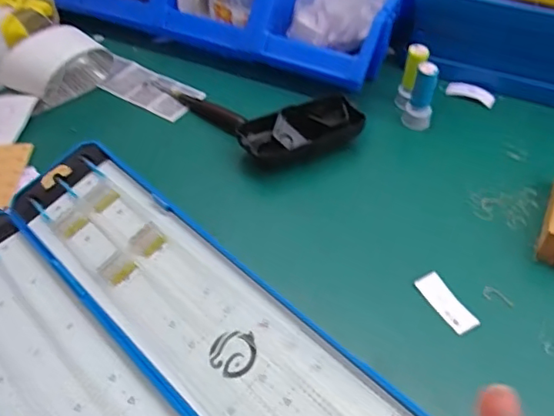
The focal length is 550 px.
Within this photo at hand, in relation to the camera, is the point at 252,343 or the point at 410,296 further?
the point at 410,296

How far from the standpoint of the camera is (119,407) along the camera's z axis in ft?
1.063

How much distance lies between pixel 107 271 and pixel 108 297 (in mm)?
20

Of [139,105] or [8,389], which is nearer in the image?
[8,389]

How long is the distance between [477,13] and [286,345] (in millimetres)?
382

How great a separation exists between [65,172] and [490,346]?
0.339 meters

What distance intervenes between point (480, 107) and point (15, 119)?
45.8cm

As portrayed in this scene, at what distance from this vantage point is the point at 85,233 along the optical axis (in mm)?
406

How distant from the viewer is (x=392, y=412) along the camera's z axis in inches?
11.99

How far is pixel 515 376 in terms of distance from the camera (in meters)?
0.363

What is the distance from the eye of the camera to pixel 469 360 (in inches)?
14.62

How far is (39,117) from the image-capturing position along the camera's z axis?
20.92 inches

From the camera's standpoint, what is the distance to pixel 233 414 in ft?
1.039

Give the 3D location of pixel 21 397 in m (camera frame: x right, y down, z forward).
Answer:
(-0.158, 0.117, 0.336)

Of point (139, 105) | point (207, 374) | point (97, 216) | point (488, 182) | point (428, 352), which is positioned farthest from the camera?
point (139, 105)

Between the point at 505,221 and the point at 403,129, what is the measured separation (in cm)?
13.4

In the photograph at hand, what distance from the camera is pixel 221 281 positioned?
1.200 feet

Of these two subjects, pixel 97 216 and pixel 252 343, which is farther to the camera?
pixel 97 216

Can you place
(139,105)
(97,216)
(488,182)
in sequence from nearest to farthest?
(97,216)
(488,182)
(139,105)

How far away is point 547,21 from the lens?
51.5 centimetres

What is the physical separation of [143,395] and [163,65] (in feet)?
1.399

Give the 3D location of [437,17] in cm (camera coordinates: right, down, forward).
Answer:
(15.7, -18.7, 55.2)

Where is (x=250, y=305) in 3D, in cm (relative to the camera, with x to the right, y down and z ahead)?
(-1.7, 6.2, 35.3)
